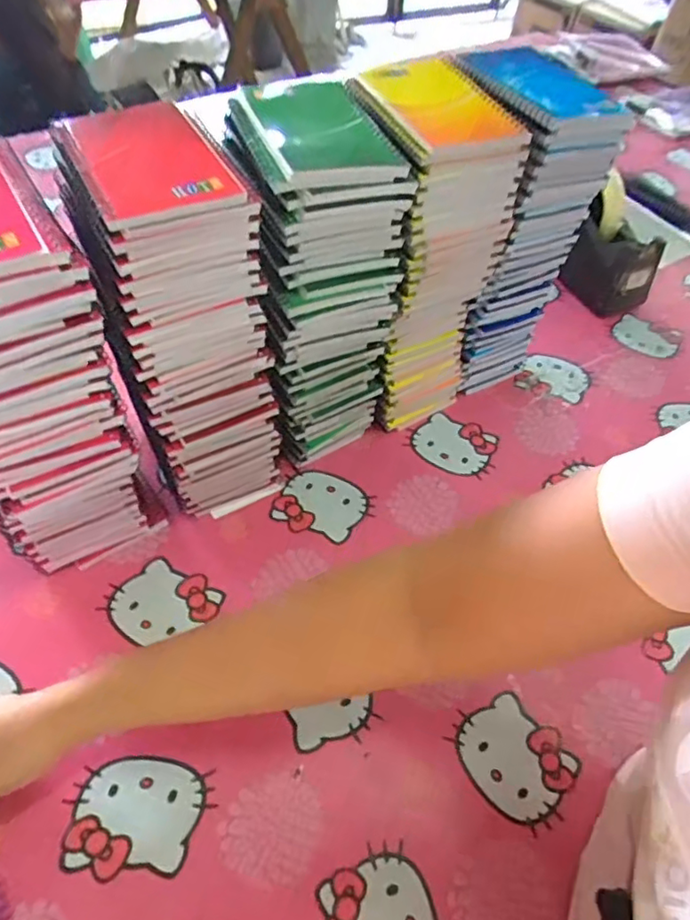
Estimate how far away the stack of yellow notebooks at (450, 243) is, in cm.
54.6
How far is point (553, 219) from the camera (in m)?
0.526
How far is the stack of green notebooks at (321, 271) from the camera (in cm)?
51.4
